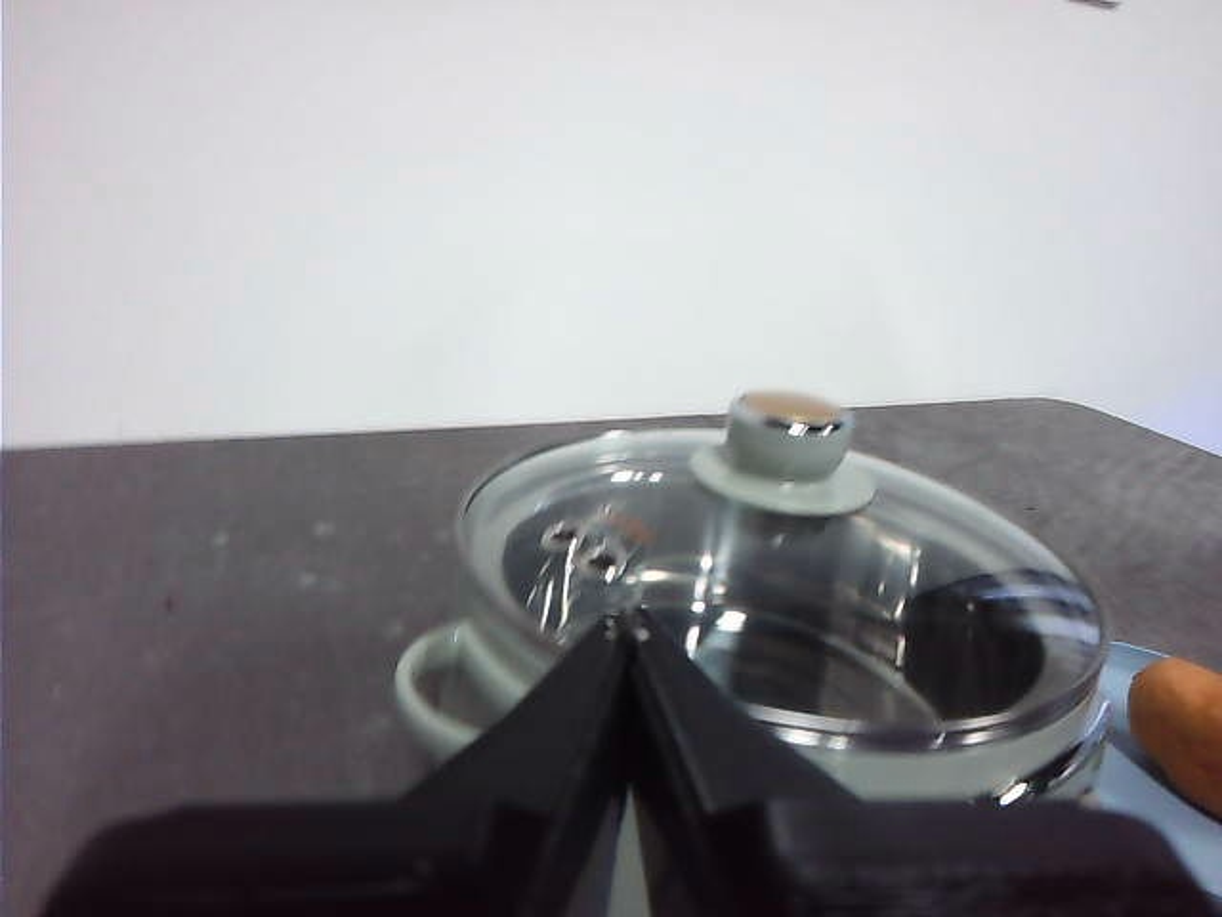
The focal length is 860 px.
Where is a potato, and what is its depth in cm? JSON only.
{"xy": [1173, 696], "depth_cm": 42.8}
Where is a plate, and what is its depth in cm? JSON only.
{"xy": [1131, 788], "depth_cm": 43.4}
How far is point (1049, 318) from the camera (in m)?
1.12
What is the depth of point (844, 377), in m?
1.02
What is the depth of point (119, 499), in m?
0.62
